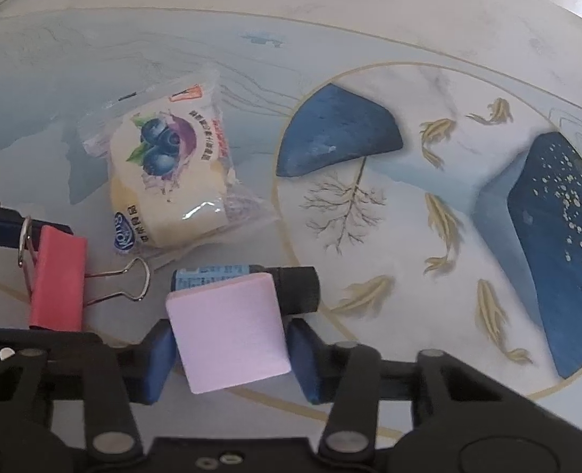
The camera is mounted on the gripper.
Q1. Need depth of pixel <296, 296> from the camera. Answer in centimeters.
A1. 16.2 cm.

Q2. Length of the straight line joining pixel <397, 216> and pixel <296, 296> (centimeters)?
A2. 8.0 cm.

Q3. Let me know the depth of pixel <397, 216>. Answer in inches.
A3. 8.2 in.

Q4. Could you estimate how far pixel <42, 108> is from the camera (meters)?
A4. 0.248 m.

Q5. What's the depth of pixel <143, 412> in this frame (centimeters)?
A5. 15.0 cm.

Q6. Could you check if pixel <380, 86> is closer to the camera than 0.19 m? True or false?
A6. False.

